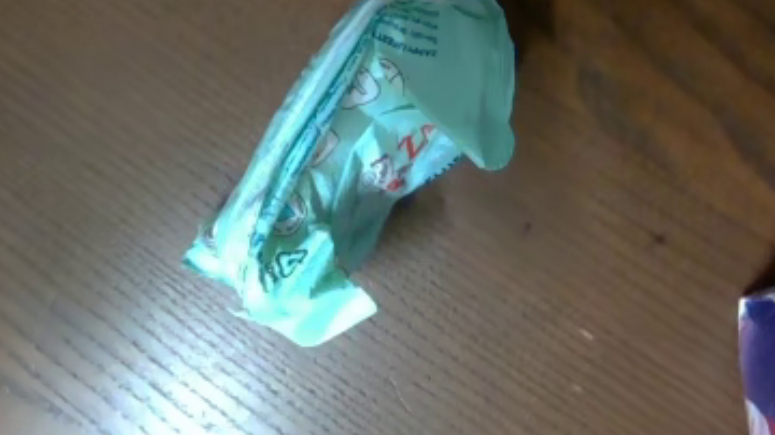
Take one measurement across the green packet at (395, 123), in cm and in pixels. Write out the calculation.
Real size ~ 10.1 cm
Endpoints: (238, 313), (496, 4)
Size in the image = sqrt((496 - 238)**2 + (313 - 4)**2) = 403 px
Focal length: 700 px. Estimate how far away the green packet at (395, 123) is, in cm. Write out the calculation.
Depth = focal length * real size / size in the image = 700 * 10.1 / 403 = 17.5 cm
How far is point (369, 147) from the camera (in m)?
0.186
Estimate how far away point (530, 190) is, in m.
0.209
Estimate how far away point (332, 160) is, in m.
0.181
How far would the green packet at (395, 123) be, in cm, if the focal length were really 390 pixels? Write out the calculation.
Depth = focal length * real size / size in the image = 390 * 10.1 / 403 = 9.8 cm
